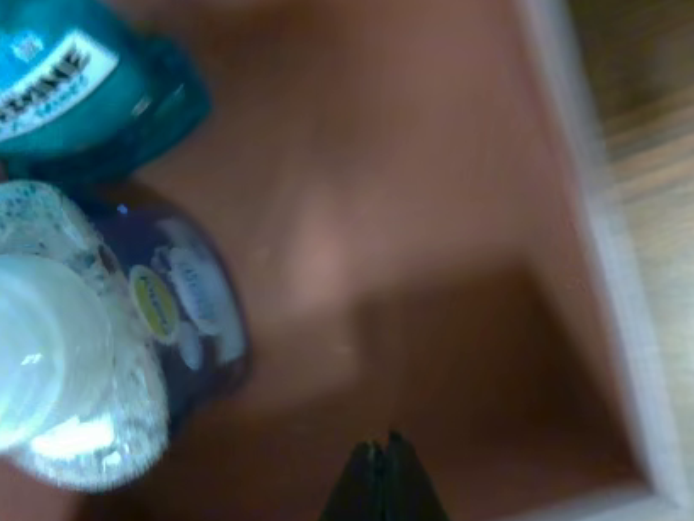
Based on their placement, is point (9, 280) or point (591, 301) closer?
point (9, 280)

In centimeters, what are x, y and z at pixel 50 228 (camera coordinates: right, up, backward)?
(-7.4, 0.8, -14.3)

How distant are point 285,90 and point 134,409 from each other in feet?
0.494

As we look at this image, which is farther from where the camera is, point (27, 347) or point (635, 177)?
point (635, 177)

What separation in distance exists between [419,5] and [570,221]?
0.364ft

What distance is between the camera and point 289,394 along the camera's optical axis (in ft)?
0.786

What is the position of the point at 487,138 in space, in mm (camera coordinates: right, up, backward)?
(60, 52, -230)

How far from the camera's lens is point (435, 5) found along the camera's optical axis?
0.757 ft

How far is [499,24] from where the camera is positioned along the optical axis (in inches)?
9.01

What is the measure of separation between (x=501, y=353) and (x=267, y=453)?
0.362 ft

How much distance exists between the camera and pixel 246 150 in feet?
0.784

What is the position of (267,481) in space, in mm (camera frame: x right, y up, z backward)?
(-34, -96, -241)

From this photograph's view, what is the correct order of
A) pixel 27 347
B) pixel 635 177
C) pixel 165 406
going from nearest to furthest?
pixel 27 347, pixel 165 406, pixel 635 177

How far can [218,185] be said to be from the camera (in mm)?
241

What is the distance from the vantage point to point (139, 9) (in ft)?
0.796

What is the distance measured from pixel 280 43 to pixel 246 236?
0.083m

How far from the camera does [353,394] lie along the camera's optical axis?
0.237 metres

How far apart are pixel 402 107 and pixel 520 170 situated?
0.056 meters

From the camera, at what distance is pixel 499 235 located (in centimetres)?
23.0

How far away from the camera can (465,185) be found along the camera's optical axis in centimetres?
23.1

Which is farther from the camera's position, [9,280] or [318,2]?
[318,2]

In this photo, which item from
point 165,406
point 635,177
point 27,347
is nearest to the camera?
point 27,347
